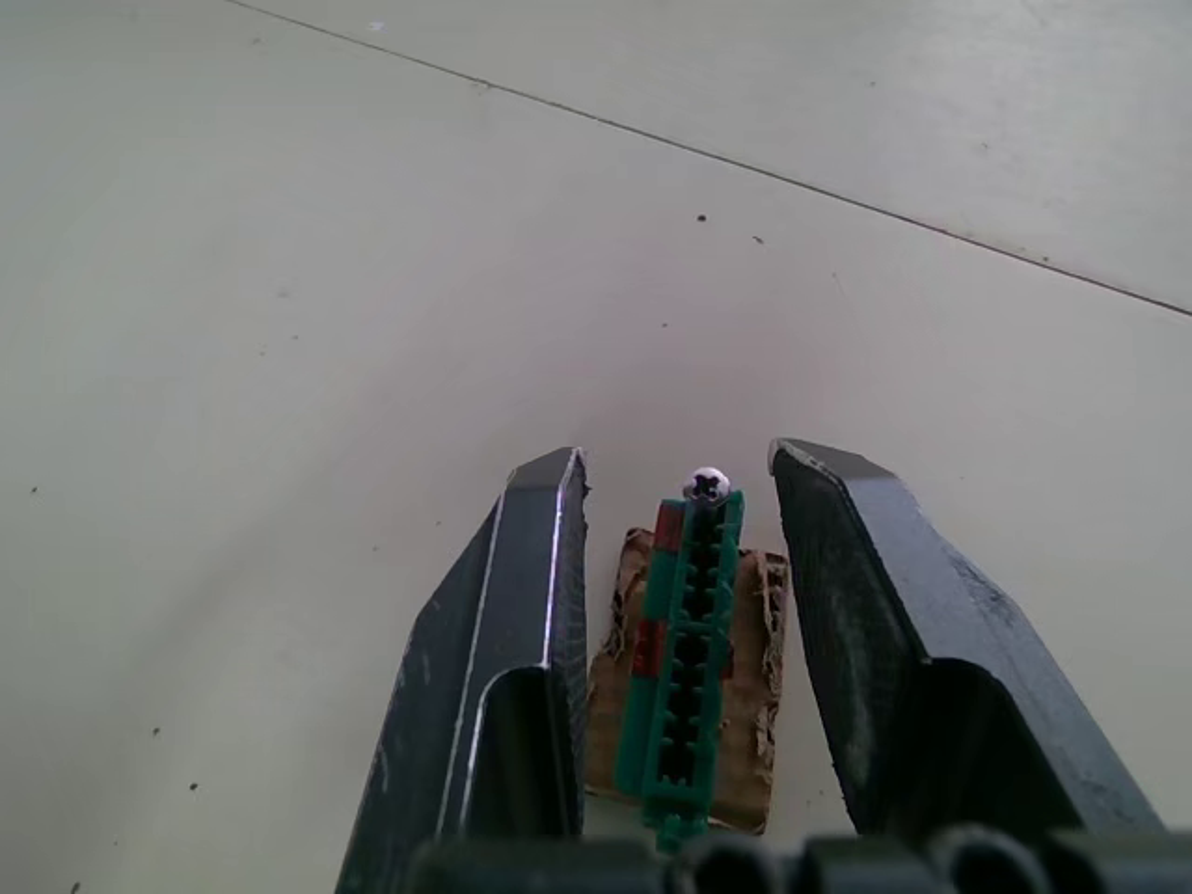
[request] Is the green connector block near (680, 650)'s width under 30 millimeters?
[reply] yes
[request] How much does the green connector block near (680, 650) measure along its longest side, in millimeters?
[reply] 41 millimeters
